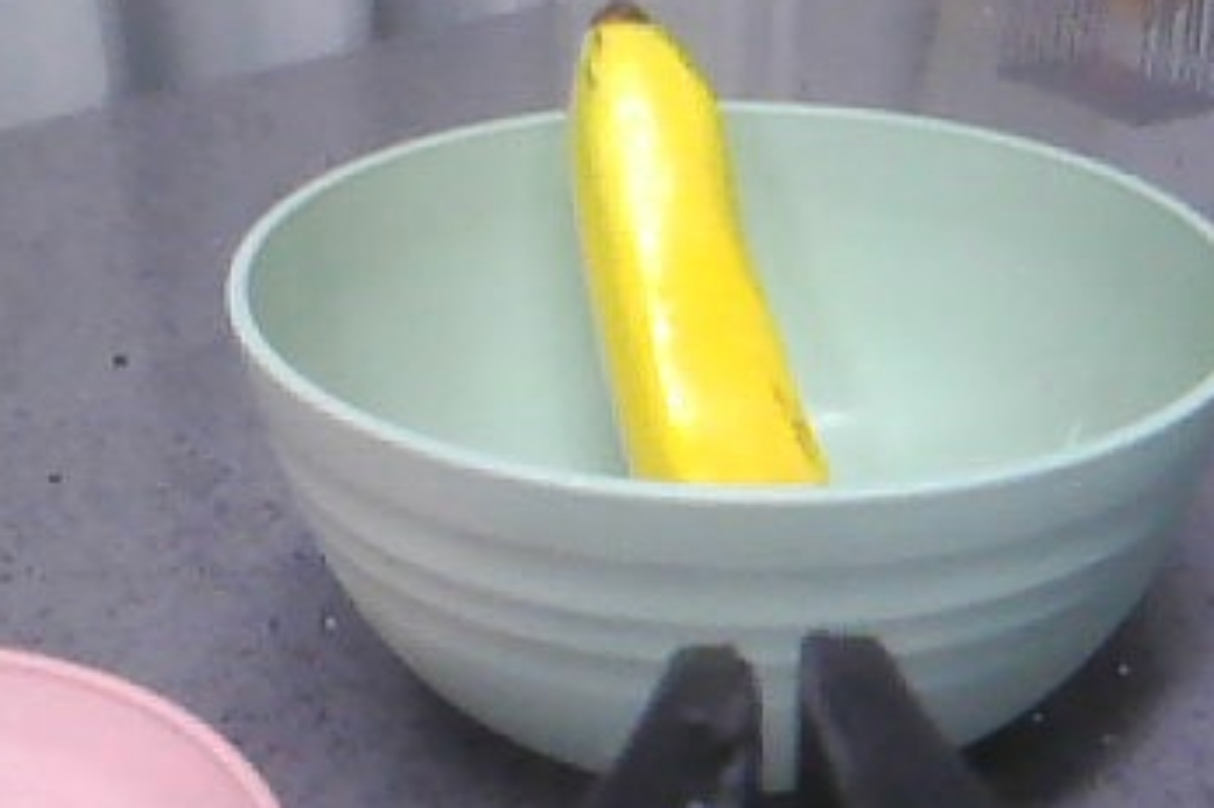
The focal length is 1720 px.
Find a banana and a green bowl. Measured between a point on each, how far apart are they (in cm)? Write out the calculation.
Banana: at (708, 400), depth ≈ 36.9 cm
Green bowl: at (1019, 330), depth ≈ 40.2 cm
Offset across the image ≈ 7.3 cm
Depth offset = 40.2 - 36.9 = 3.3 cm
Distance = √(offset across the image² + depth offset²) = √(7.3² + 3.3²) = 8.0 cm
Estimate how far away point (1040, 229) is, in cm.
39.8
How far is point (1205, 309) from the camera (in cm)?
34.7
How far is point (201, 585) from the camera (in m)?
0.396
